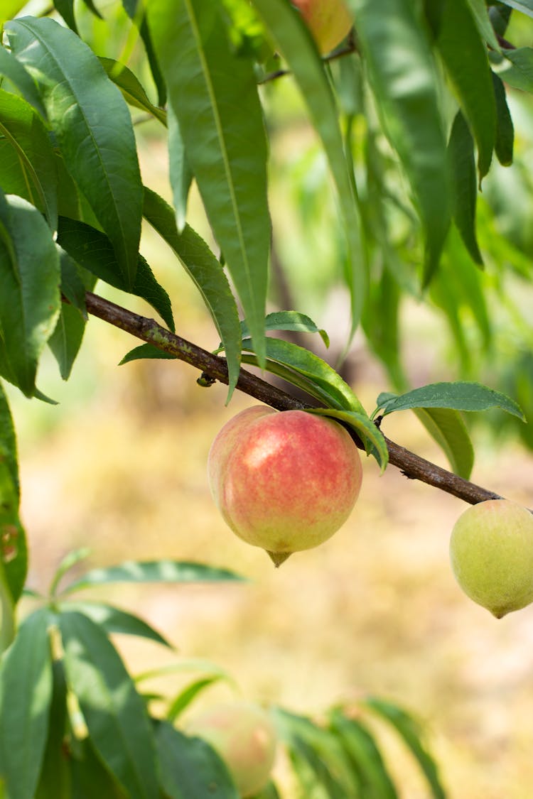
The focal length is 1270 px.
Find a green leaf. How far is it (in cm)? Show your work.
Position in the image: (88, 129)
Endpoints: (40, 19), (133, 280)
Span in the image = √((133 − 40)² + (280 − 19)²) = 277 px
Actual span ≈ 10.6 cm
Distance from the camera = focal length × actual span / span in the image = 1270 × 10.6 / 277 = 48.6 cm
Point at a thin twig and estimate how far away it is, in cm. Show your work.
Position in the image: (271, 394)
Endpoints: (85, 298), (498, 496)
Span in the image = √((498 − 85)² + (496 − 298)²) = 458 px
Actual span ≈ 18.3 cm
Distance from the camera = focal length × actual span / span in the image = 1270 × 18.3 / 458 = 50.7 cm
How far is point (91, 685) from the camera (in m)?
0.666
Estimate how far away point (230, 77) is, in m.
0.408
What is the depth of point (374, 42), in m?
0.353
